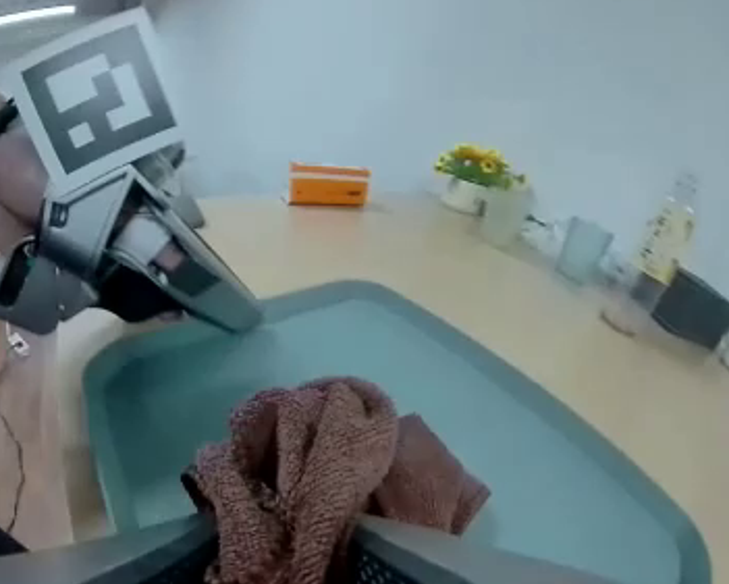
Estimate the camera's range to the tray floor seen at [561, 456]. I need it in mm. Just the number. 172
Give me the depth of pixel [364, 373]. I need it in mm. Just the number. 200
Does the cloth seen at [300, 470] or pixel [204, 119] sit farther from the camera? pixel [204, 119]
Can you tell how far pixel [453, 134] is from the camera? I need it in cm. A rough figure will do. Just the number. 100
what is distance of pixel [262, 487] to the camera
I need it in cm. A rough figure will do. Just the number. 8
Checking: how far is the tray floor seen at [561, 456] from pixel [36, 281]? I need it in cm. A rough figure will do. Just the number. 32
